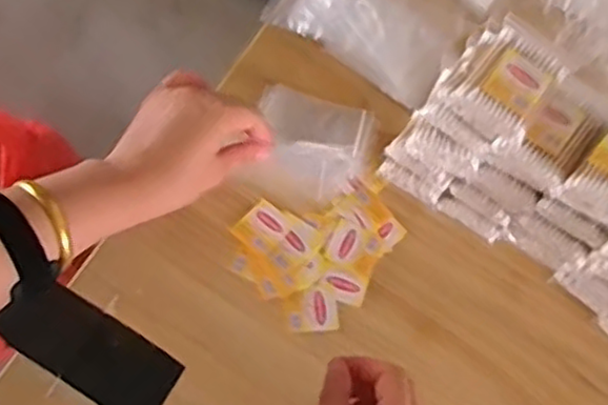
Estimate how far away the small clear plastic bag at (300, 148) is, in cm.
64.5
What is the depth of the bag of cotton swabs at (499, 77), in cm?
55.4
